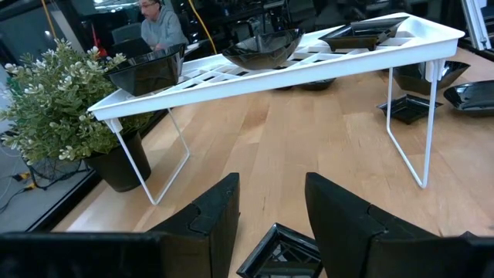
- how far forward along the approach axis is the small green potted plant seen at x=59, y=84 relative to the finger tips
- About 19.3 cm along the axis.
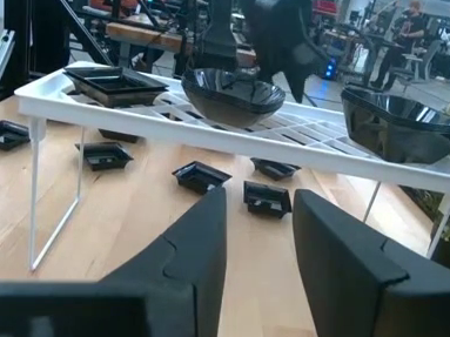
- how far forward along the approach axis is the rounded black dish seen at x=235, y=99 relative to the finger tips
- About 16.4 cm along the axis.
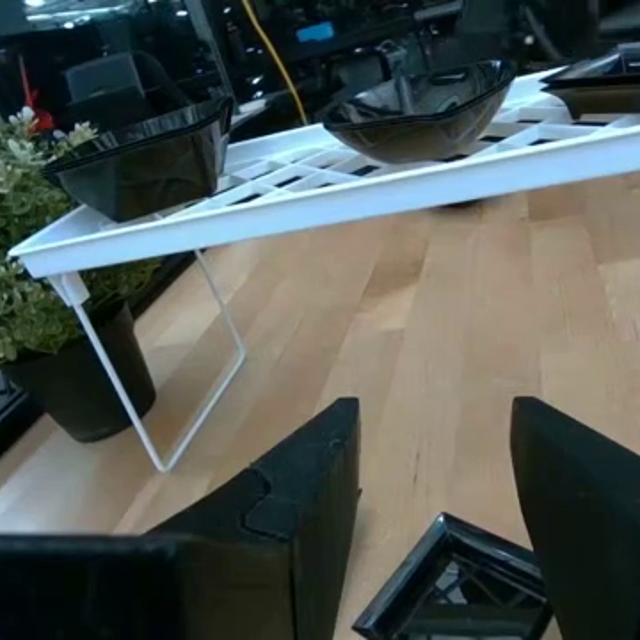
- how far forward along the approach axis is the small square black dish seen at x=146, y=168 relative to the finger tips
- About 18.5 cm along the axis.
